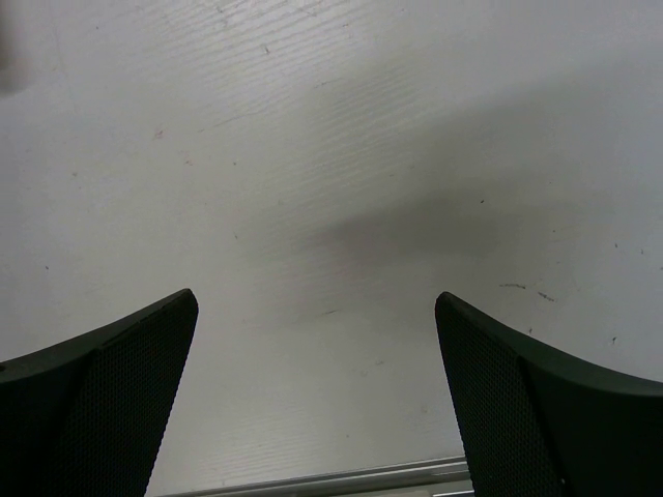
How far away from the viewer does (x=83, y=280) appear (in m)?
0.278

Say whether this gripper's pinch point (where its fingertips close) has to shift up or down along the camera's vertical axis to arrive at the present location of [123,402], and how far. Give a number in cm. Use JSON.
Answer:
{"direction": "down", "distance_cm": 2.1}

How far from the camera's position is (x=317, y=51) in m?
0.198

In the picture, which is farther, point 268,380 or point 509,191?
point 268,380

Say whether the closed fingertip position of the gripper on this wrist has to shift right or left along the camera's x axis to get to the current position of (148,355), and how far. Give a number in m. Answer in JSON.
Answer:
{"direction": "left", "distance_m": 0.046}

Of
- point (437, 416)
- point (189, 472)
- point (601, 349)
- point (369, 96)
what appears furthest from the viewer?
point (189, 472)

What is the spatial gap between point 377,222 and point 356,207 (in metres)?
0.015

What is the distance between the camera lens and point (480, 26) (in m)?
0.185

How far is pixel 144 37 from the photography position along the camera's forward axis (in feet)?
0.666

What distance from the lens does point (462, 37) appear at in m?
0.188

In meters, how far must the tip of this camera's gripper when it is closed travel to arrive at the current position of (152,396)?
0.061

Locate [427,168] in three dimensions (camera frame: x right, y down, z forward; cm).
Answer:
(5.1, -4.6, 21.7)

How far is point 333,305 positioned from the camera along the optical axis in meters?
0.264

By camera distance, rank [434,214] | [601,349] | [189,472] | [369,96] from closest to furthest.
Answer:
[369,96] → [434,214] → [601,349] → [189,472]

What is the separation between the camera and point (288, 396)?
0.305 m

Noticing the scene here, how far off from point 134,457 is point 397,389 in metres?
0.213

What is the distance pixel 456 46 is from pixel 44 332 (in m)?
0.340

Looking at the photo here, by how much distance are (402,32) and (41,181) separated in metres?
0.227

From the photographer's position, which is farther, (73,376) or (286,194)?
(286,194)

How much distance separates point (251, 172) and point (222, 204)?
1.10 inches

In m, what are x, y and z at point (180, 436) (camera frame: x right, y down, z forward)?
(-0.129, 0.155, 0.343)

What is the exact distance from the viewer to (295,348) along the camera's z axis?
0.932ft

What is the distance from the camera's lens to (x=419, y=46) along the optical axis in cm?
19.2

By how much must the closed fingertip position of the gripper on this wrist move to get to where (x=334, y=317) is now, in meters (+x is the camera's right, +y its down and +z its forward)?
(0.008, 0.025, 0.119)

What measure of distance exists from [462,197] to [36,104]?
242 mm

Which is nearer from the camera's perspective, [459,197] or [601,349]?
[459,197]

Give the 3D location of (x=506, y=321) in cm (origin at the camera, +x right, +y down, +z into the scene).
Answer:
(11.0, 4.2, 25.4)
